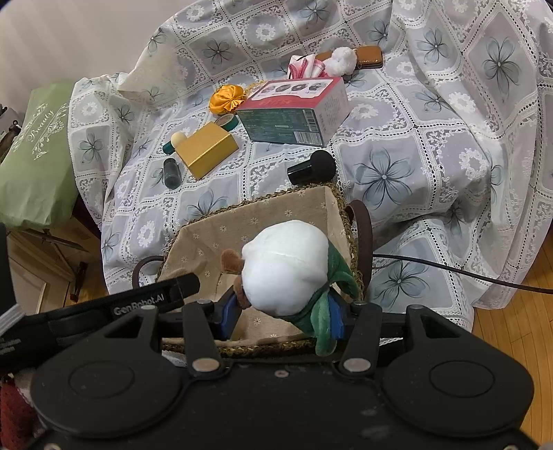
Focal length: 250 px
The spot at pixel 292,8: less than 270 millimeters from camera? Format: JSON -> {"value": false}
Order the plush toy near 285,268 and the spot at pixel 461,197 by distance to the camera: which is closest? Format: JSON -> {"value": "plush toy near 285,268"}
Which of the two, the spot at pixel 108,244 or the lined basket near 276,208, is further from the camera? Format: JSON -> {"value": "spot at pixel 108,244"}
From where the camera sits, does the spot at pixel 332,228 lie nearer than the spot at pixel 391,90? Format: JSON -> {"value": true}
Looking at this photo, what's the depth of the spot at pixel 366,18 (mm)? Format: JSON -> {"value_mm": 400}
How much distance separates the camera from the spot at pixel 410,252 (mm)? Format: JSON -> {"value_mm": 295}
